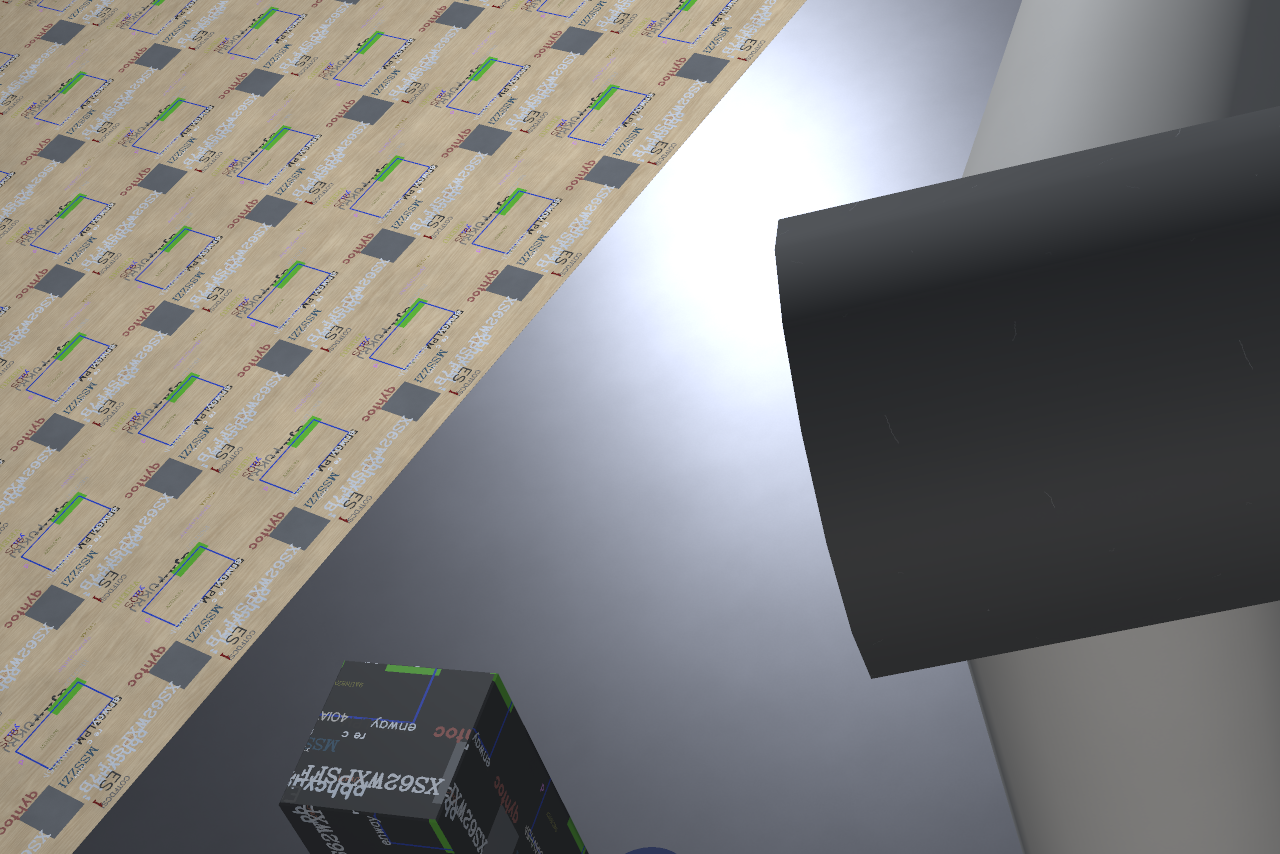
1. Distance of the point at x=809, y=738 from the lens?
1124 millimetres
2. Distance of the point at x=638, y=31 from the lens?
2953 millimetres
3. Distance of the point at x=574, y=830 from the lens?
990 millimetres
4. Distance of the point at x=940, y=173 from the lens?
1373 millimetres
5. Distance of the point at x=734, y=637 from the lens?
1178 millimetres
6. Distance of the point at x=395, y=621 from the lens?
1247 millimetres
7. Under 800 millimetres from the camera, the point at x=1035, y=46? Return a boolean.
True
